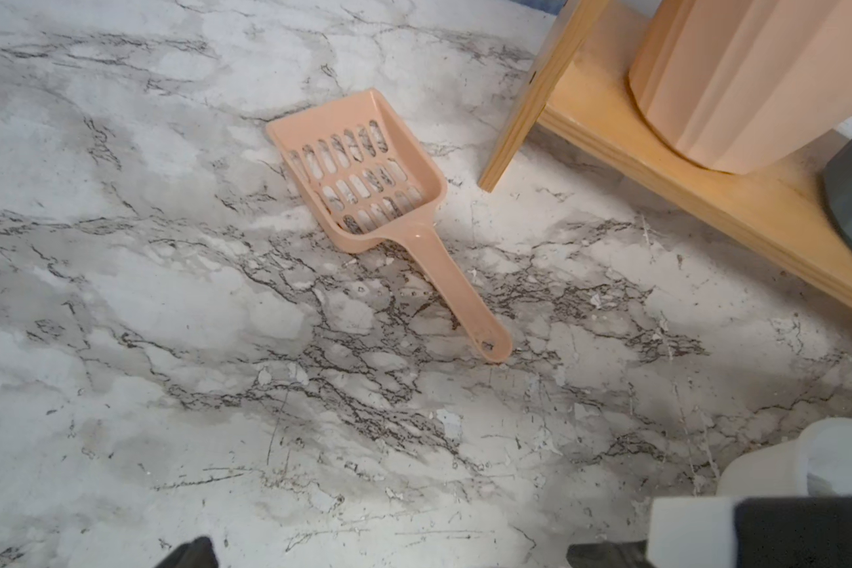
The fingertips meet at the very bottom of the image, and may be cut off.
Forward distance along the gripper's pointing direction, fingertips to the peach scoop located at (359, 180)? 24.3 centimetres from the fingertips.
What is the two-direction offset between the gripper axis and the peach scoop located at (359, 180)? The gripper should go 2.9 centimetres to the left and 2.9 centimetres up.
